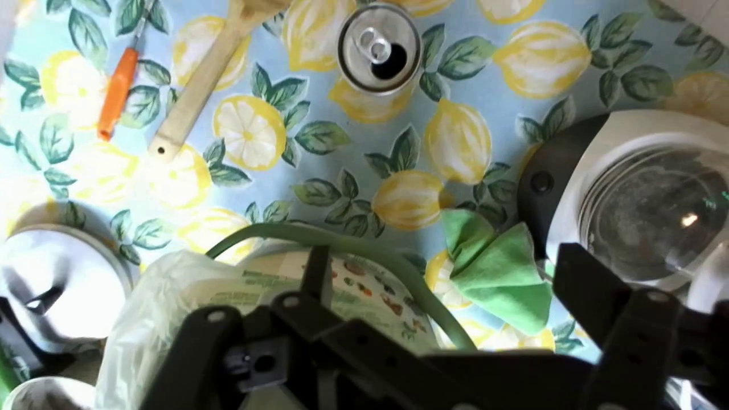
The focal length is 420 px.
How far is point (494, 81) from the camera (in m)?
0.414
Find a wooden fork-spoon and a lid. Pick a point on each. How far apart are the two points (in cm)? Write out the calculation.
Wooden fork-spoon: at (183, 115), depth ≈ 42.8 cm
Lid: at (378, 46), depth ≈ 26.2 cm
Gap across the image ≈ 19.5 cm
Depth gap = 42.8 − 26.2 = 16.6 cm
Distance = √(gap across the image² + depth gap²) = √(19.5² + 16.6²) = 25.6 cm
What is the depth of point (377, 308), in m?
0.304
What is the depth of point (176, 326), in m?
0.271
